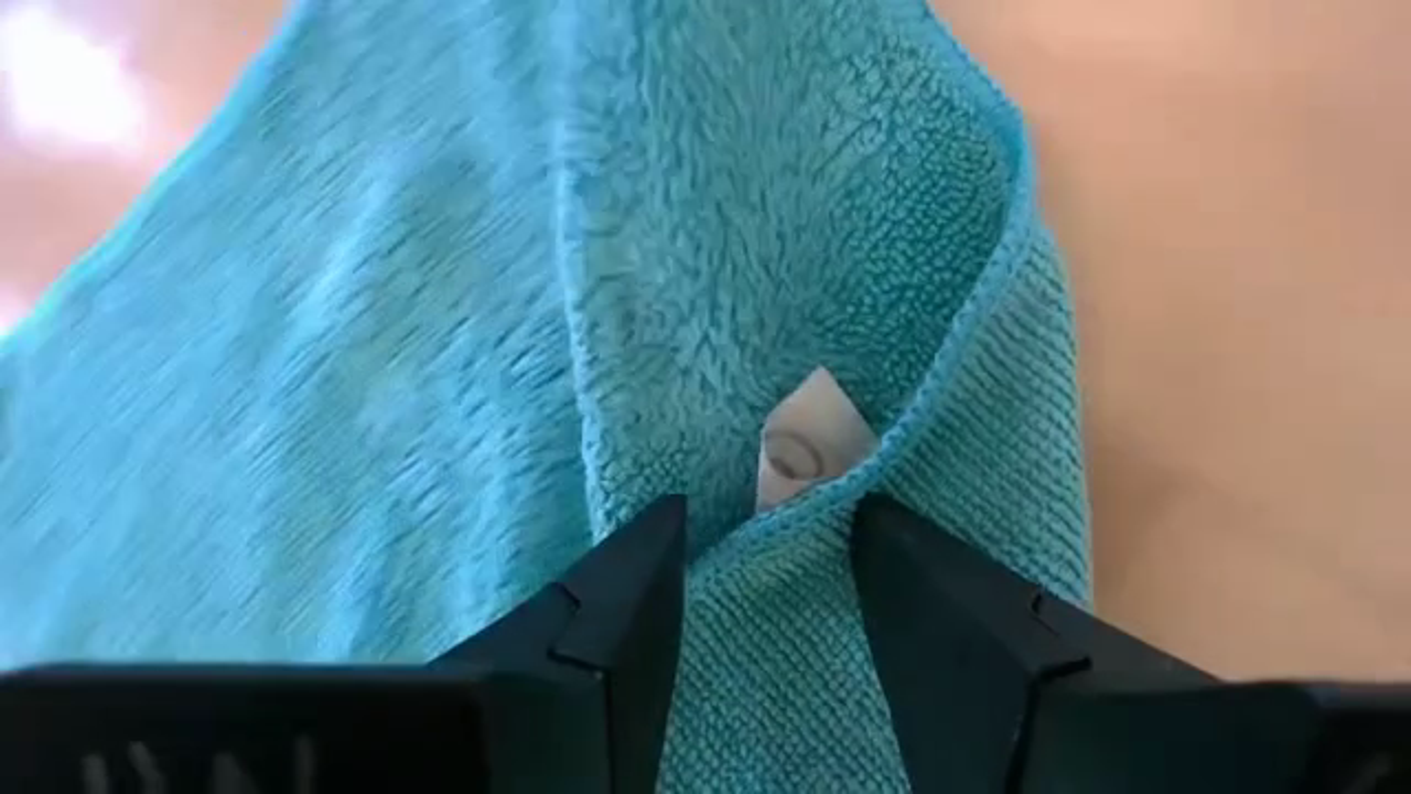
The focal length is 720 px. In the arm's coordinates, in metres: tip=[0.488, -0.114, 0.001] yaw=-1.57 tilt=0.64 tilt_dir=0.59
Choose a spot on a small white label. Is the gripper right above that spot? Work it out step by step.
Small white label: pixel (805, 431)
Spot straight below the gripper: (777, 529)
Gap right in the image ≈ 0.004 m
Gap up in the image ≈ 0.015 m
Image right, in the arm's axes = (cos(yaw), sin(yaw)) = (cos(-1.57), sin(-1.57)) = (0.001, -1.000)
Image up, in the arm's axes = (-sin(yaw), cos(yaw)) = (1.000, 0.001)
Move = gap right × image right + gap up × image up = 0.004 × (0.001, -1.000) + 0.015 × (1.000, 0.001) = (0.015, -0.004) m
Target = tip + move = (0.488, -0.114) + (0.015, -0.004) = (0.503, -0.118) m
Distance to move = √(0.015² + (-0.004)²) = 0.016 m
Lined up (within 0.02 m)? 0.016 < 0.02, so yes
